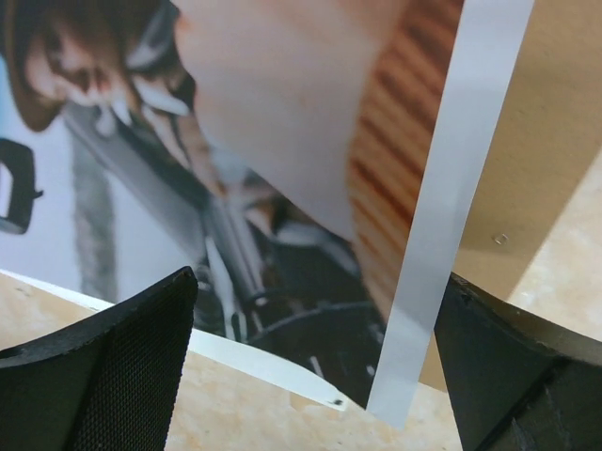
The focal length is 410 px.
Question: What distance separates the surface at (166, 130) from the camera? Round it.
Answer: About 17 cm

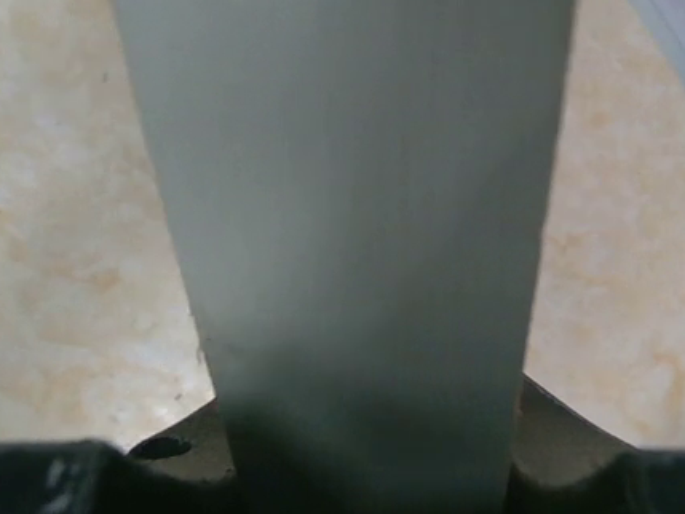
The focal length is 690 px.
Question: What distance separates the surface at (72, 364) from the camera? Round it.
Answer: About 44 cm

